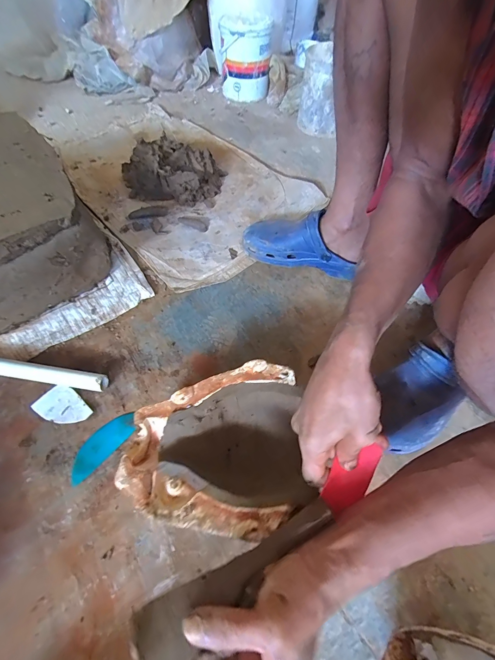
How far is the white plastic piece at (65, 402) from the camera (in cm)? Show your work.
Opposite edges: (53, 386), (83, 420)
Actual size ≈ 6.9 cm
Apparent size = √((83 − 53)² + (420 − 386)²) = 45 px
Focal length ≈ 300 px
Distance = focal length × actual size / apparent size = 300 × 6.9 / 45 = 46.0 cm
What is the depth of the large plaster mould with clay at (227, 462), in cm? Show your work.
Opposite edges: (118, 489), (314, 490)
Actual size ≈ 25.6 cm
Apparent size = √((314 − 118)² + (490 − 489)²) = 196 px
Distance = focal length × actual size / apparent size = 300 × 25.6 / 196 = 39.2 cm
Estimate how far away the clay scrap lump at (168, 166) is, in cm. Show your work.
Opposite edges: (122, 172), (226, 173)
Actual size ≈ 25.5 cm
Apparent size = √((226 − 122)² + (173 − 172)²) = 104 px
Distance = focal length × actual size / apparent size = 300 × 25.5 / 104 = 73.6 cm
